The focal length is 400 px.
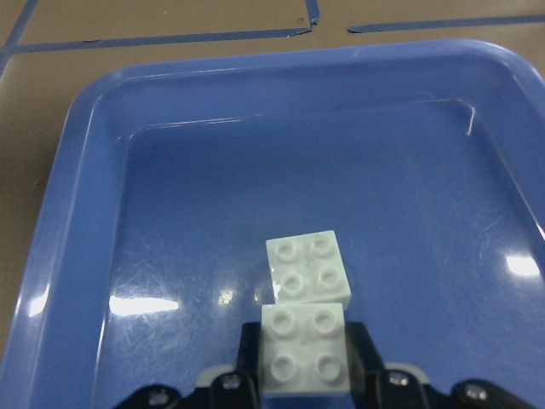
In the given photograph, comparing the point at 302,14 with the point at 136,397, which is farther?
the point at 302,14

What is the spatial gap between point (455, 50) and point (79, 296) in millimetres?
244

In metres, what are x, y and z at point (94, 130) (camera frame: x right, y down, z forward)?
(-0.099, -0.041, 0.219)

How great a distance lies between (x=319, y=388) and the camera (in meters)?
0.138

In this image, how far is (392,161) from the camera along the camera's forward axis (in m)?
0.229

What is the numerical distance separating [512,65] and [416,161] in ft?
0.258

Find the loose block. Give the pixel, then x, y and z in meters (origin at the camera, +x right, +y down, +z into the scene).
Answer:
(308, 267), at (0.015, 0.028, 0.172)

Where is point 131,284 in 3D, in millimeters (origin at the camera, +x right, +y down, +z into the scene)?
(-69, 39, 192)

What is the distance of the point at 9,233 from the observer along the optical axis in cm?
21.1

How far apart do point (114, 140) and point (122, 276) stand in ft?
0.284

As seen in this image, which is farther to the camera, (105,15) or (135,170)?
(105,15)

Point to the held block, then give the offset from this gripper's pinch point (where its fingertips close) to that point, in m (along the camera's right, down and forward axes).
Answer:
[302, 350], offset (-0.001, -0.004, -0.015)

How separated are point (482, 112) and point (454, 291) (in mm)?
121

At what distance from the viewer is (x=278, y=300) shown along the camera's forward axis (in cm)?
16.4

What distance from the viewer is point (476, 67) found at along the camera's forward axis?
23.9 centimetres

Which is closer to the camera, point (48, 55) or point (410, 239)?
point (410, 239)

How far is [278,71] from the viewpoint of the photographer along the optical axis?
23.5 cm

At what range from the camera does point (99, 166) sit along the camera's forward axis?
21.5 centimetres

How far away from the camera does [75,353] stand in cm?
16.5
